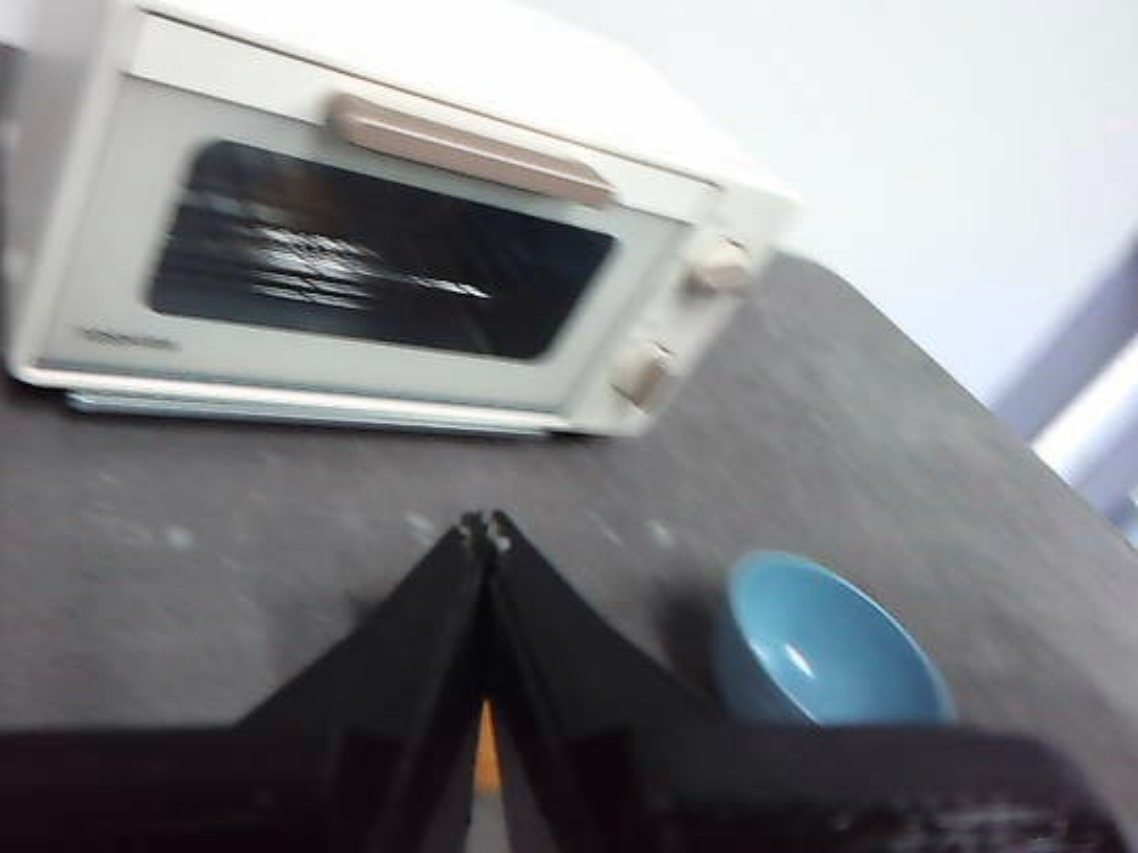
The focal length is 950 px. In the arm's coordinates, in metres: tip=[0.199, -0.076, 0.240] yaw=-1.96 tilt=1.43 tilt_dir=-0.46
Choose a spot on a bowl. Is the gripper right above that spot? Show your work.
Bowl: pixel (826, 640)
Going straight down, the gripper lands: below the image
Gap right in the image ~ 0.293 m
Gap up in the image ~ 0.276 m
Image right, in the arm's axes = (cos(yaw), sin(yaw)) = (cos(-1.96), sin(-1.96)) = (-0.379, -0.925)
Image up, in the arm's axes = (-sin(yaw), cos(yaw)) = (0.925, -0.379)
Move = gap right * image right + gap up * image up = 0.293 * (-0.379, -0.925) + 0.276 * (0.925, -0.379) = (0.144, -0.376) m
Goal = tip + move = (0.199, -0.076) + (0.144, -0.376) = (0.343, -0.452) m
Distance to move = sqrt(0.144**2 + (-0.376)**2) = 0.403 m
Lined up (within 0.02 m)? 0.403 >= 0.02, so no
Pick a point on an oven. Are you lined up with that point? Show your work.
Oven: pixel (363, 246)
Going straight down, the gripper lands: below the image
Gap right in the image ~ -0.013 m
Gap up in the image ~ 0.307 m
Image right, in the arm's axes = (cos(yaw), sin(yaw)) = (cos(-1.96), sin(-1.96)) = (-0.379, -0.925)
Image up, in the arm's axes = (-sin(yaw), cos(yaw)) = (0.925, -0.379)
Move = gap right * image right + gap up * image up = -0.013 * (-0.379, -0.925) + 0.307 * (0.925, -0.379) = (0.289, -0.104) m
Goal = tip + move = (0.199, -0.076) + (0.289, -0.104) = (0.488, -0.180) m
Distance to move = sqrt(0.289**2 + (-0.104)**2) = 0.307 m
Lined up (within 0.02 m)? 0.307 >= 0.02, so no
